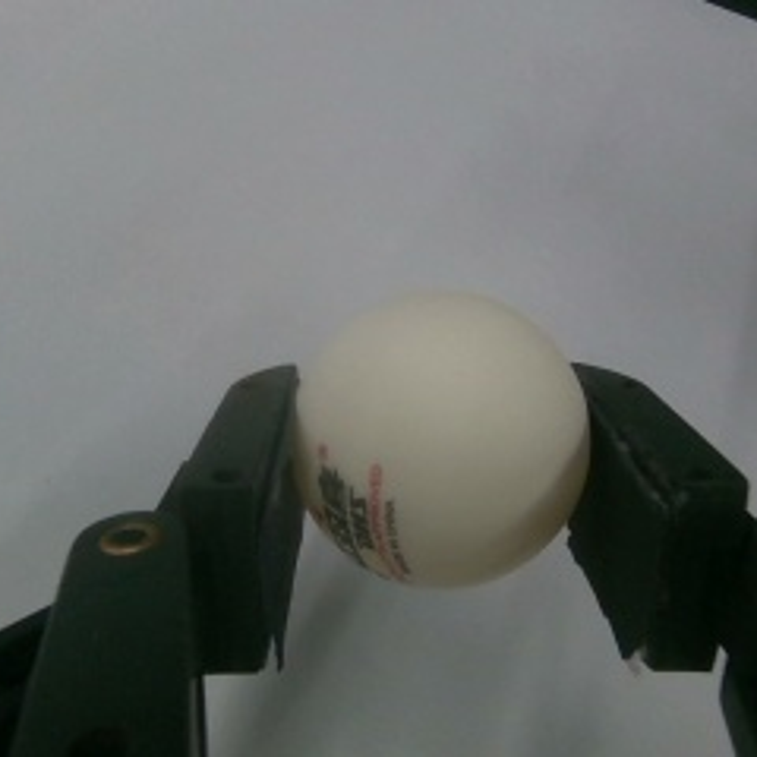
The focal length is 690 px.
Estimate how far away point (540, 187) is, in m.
0.22
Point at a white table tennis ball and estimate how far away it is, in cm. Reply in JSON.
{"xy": [443, 414], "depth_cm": 6.6}
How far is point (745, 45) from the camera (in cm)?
30.3
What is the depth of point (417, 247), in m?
0.19
